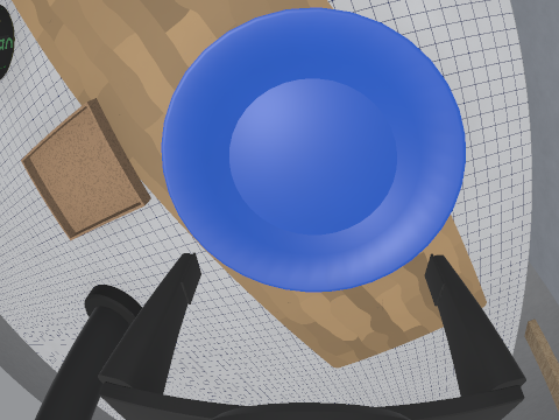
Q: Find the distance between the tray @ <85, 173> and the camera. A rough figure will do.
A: 28 cm
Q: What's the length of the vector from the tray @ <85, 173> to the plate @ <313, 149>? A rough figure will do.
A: 22 cm
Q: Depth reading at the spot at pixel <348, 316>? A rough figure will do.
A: 33 cm
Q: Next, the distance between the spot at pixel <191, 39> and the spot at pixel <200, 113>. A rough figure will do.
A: 6 cm
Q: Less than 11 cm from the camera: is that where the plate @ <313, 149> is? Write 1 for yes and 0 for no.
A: 0
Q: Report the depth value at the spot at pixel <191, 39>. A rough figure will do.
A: 21 cm
